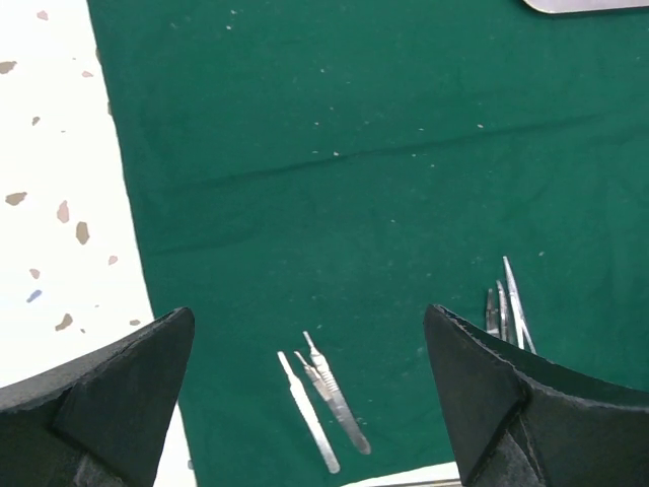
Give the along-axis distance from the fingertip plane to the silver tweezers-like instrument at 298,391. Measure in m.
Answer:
0.060 meters
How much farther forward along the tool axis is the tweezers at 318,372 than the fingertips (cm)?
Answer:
7.2 centimeters
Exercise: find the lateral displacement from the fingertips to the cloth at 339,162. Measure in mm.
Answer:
Right: 16 millimeters
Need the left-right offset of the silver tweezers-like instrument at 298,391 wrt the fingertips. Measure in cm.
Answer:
Left: 2.1 centimeters
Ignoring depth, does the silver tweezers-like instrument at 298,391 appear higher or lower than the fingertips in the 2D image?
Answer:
Lower
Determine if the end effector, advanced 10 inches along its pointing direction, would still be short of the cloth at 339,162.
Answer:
No
